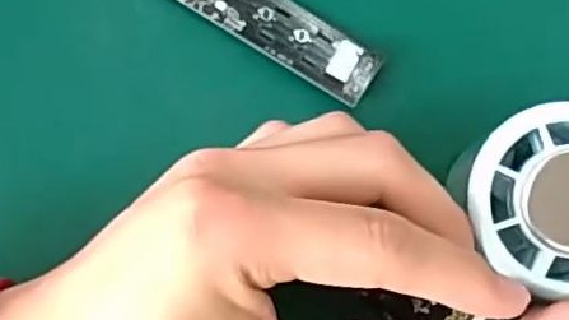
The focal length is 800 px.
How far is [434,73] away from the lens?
0.309 m

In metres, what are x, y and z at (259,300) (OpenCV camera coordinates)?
(-0.006, 0.035, 0.198)

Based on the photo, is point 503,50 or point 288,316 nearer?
point 288,316

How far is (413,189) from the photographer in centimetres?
22.2

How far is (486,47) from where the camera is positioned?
31.3cm

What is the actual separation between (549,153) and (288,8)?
0.359 feet

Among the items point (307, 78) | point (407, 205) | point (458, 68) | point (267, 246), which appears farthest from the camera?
point (458, 68)

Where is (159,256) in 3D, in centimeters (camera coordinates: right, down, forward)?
(-3.0, 2.3, 19.2)

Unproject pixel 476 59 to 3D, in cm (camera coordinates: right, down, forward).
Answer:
(7.5, -3.9, 31.3)

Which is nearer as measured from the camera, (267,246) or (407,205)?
(267,246)

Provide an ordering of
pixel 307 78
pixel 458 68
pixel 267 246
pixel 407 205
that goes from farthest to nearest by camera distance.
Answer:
pixel 458 68 → pixel 307 78 → pixel 407 205 → pixel 267 246

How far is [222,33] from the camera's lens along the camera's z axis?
285mm

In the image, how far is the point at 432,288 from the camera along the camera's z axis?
19.9 centimetres

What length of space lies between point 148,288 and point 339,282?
4.7 centimetres

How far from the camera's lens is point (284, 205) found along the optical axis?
195 mm

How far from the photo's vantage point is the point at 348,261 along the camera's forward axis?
0.636 feet

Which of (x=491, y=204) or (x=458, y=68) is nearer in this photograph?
(x=491, y=204)

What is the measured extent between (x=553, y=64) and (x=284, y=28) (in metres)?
0.111

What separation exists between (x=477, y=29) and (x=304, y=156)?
129 millimetres

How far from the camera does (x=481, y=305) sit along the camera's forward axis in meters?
0.203

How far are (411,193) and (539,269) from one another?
0.146ft

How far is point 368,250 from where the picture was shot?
19.2 centimetres

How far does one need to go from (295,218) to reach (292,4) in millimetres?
122
